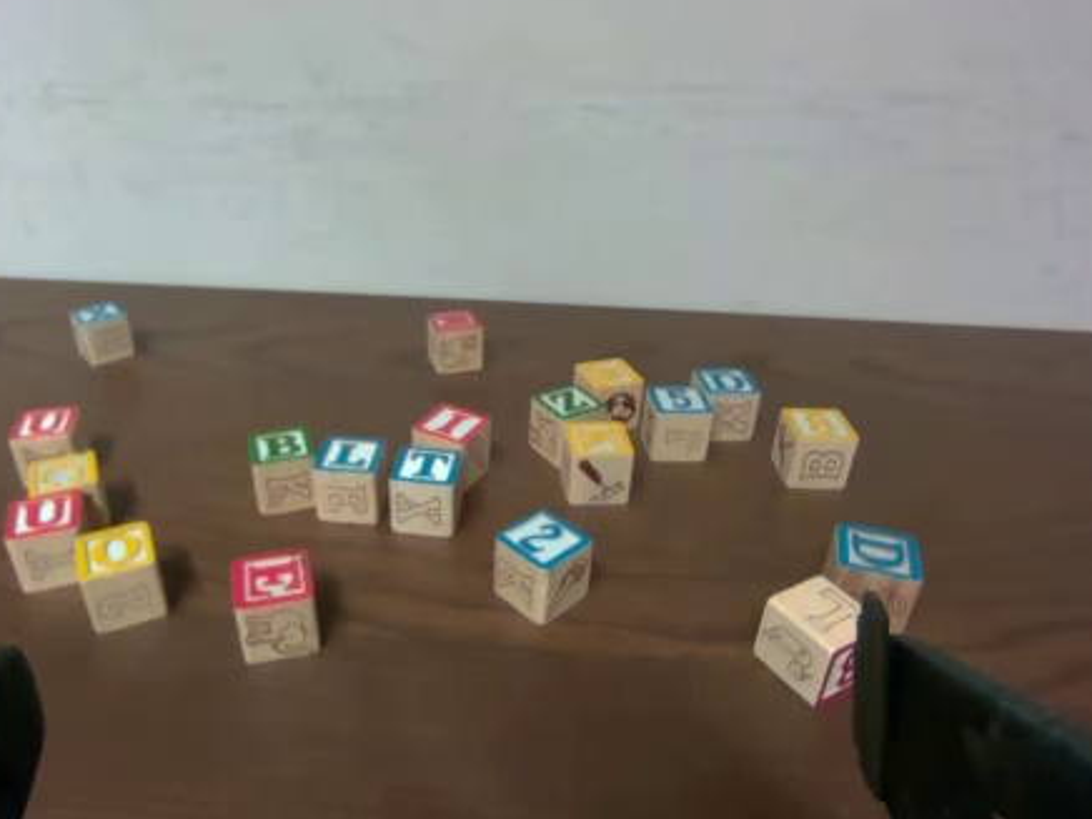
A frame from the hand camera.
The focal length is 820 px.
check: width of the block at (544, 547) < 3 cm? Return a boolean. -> False
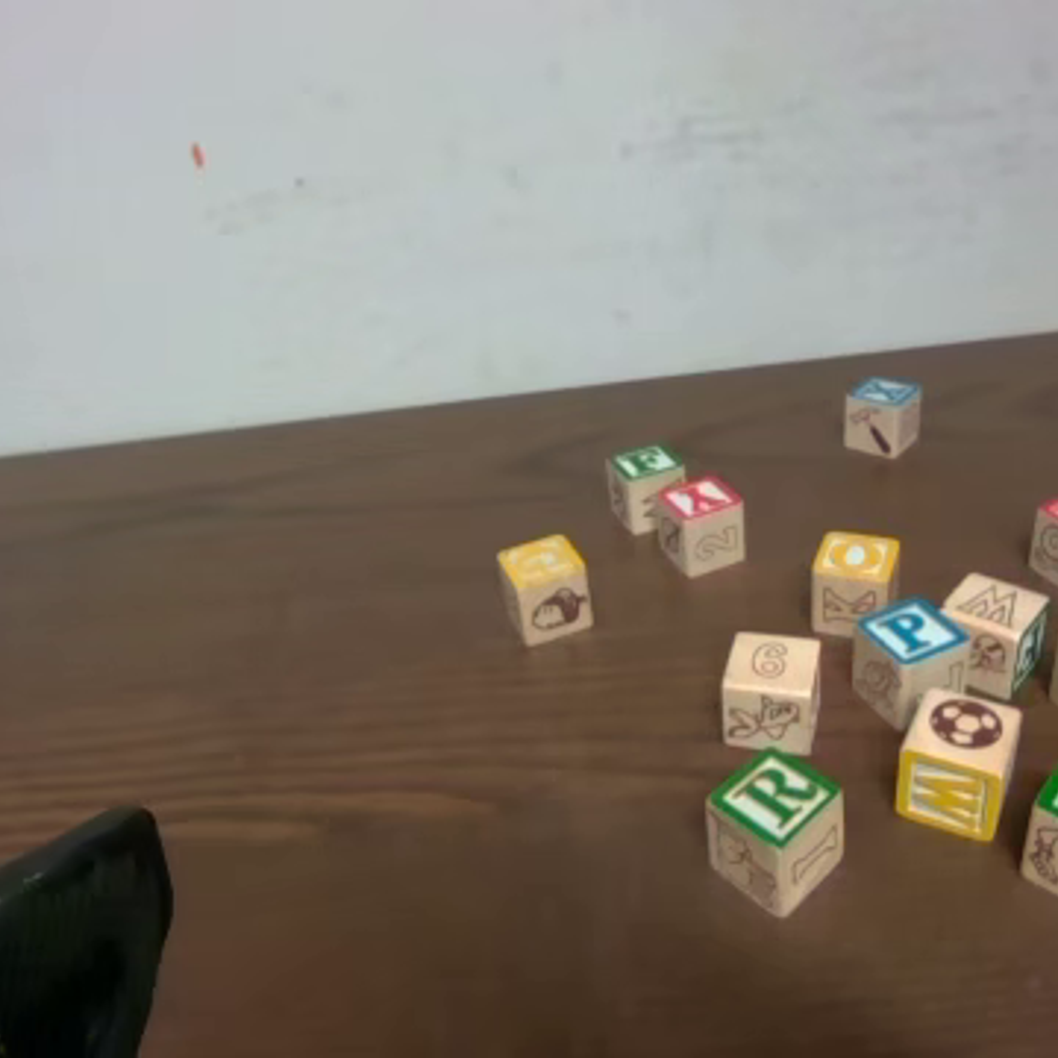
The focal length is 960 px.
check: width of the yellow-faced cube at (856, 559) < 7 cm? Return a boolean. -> True
